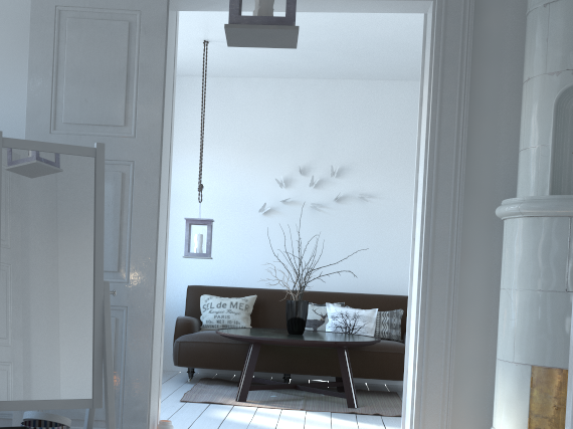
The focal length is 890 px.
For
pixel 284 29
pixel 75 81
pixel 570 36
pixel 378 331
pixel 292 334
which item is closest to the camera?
pixel 284 29

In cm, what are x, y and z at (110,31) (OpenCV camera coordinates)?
(-87, -90, 441)

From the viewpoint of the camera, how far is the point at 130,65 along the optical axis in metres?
4.41

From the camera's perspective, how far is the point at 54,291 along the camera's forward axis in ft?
11.9

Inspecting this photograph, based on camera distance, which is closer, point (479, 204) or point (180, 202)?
point (479, 204)

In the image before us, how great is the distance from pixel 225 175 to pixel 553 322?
5045 mm

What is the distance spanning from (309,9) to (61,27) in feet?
4.09

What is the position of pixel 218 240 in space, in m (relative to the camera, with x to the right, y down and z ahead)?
(-0.64, 0.25, 8.44)

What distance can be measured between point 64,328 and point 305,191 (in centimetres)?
497

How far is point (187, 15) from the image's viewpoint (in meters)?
6.58

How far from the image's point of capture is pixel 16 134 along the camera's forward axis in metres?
4.52

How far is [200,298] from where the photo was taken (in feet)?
26.5

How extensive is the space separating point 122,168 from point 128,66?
0.50m

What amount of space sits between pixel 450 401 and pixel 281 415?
200cm

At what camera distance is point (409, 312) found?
4641mm

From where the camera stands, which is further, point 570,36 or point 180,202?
point 180,202

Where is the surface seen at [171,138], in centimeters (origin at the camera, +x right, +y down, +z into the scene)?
(-61, -40, 474)

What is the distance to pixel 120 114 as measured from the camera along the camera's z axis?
4385mm

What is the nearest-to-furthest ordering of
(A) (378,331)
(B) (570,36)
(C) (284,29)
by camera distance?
(C) (284,29), (B) (570,36), (A) (378,331)

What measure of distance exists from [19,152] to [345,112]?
516 cm

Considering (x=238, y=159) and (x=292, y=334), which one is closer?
(x=292, y=334)

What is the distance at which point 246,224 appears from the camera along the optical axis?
844 cm

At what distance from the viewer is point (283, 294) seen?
8147 mm
